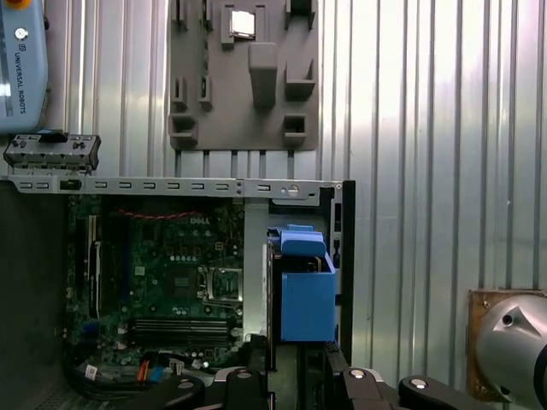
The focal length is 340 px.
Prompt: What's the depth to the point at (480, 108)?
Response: It's 482 mm away.

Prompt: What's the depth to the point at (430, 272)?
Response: It's 480 mm away.

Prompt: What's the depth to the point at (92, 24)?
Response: It's 472 mm away.

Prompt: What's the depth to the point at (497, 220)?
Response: It's 481 mm away.

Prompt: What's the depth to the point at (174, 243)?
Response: It's 458 mm away.

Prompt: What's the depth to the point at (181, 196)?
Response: It's 311 mm away.

